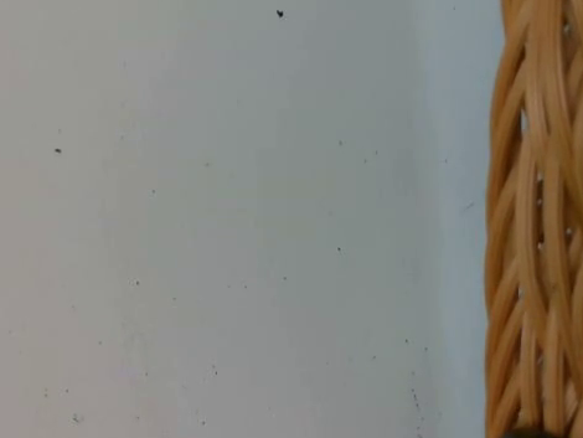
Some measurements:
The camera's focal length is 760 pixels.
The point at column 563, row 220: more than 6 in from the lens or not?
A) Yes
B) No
B
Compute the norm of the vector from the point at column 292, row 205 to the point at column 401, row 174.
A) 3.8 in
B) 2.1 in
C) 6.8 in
B
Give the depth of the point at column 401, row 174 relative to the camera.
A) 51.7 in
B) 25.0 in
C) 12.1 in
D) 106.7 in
C
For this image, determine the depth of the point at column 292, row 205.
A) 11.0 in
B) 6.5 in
A
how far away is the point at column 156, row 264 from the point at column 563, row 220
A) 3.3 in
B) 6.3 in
B
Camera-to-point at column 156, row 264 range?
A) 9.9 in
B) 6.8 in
A
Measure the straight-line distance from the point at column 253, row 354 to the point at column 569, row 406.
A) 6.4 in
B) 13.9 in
A
